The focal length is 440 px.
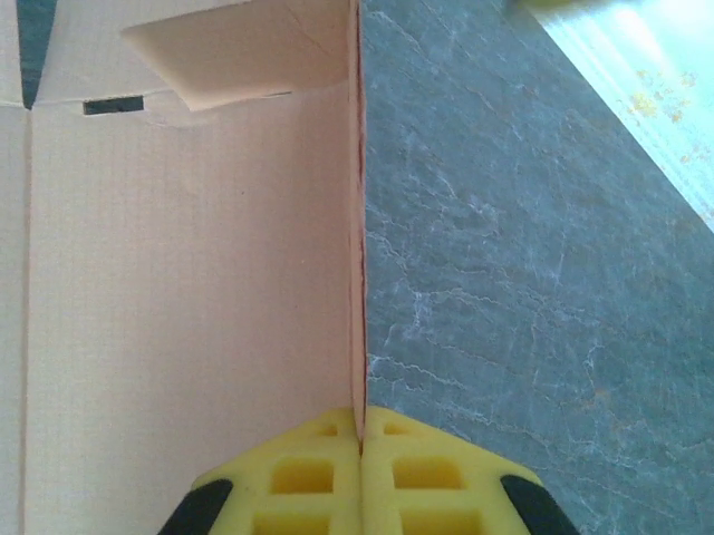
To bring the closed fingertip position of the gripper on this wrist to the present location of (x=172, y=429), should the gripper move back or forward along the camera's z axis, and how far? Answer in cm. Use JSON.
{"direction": "forward", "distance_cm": 4.8}

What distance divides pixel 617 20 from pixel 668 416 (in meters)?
0.31

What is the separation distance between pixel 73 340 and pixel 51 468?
3.9 centimetres

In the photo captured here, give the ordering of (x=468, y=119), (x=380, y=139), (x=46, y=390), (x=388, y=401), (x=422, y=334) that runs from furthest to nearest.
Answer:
(x=468, y=119), (x=380, y=139), (x=422, y=334), (x=388, y=401), (x=46, y=390)

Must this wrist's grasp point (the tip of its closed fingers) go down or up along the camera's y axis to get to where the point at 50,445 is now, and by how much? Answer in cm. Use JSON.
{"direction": "down", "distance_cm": 2.2}

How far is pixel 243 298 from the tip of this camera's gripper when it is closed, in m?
0.08

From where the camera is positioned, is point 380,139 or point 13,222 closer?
point 13,222

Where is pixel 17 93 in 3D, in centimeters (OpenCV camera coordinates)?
(-12.6, -6.3, 15.9)

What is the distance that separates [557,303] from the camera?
0.29 metres

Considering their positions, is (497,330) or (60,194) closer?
(60,194)

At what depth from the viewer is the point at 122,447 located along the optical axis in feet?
0.45

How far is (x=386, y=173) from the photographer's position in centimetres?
24.4

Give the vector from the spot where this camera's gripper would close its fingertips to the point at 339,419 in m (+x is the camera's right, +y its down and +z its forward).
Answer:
(-0.005, -0.005, -0.009)

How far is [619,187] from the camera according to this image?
0.37 meters

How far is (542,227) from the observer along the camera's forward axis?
302mm

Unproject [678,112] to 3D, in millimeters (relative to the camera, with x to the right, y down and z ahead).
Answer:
(279, -134, 380)

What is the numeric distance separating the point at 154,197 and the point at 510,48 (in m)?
0.30

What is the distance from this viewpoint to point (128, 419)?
0.460 feet

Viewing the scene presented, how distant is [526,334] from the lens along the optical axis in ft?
0.87

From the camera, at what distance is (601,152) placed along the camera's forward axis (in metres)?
0.37

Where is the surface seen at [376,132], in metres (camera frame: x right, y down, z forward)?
(0.009, -0.075, 0.248)

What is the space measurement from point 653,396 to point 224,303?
320 millimetres

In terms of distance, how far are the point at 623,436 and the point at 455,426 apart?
0.14 m

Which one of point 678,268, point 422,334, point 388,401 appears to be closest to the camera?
point 388,401

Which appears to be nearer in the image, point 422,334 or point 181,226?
point 181,226

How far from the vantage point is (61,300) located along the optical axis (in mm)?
145

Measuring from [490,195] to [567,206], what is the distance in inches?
3.18
